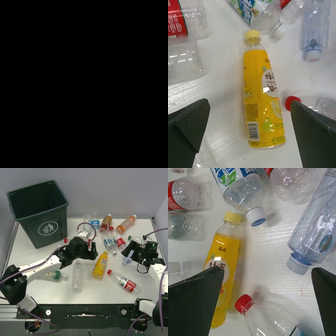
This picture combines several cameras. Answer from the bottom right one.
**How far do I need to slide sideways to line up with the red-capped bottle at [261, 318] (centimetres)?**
left by 1.0

